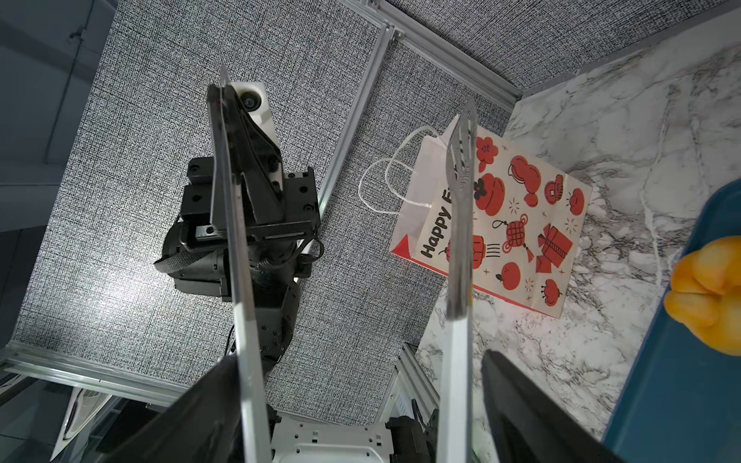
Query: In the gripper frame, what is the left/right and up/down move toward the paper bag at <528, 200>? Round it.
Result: Move the gripper 25 cm right and 6 cm down.
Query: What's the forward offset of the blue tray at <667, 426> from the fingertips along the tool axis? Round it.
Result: 9 cm more.
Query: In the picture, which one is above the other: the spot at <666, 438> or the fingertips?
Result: The fingertips appear above the spot at <666, 438> in the picture.
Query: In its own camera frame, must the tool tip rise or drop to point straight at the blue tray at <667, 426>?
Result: Should be down.
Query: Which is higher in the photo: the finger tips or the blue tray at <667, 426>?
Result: In the photo, the finger tips appear higher than the blue tray at <667, 426>.
